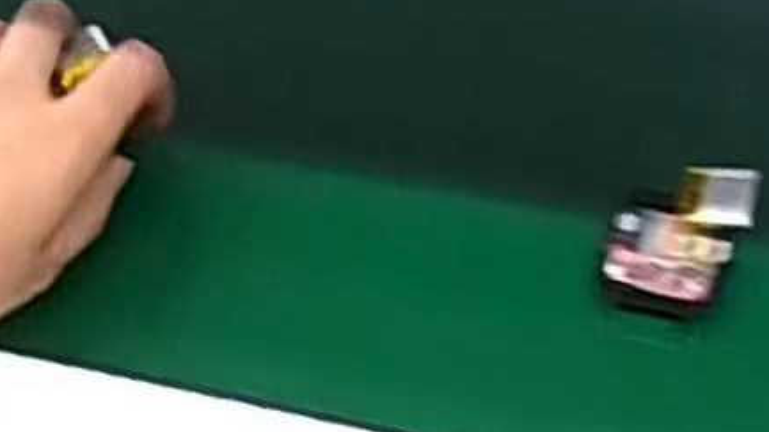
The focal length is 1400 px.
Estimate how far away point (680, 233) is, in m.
0.420
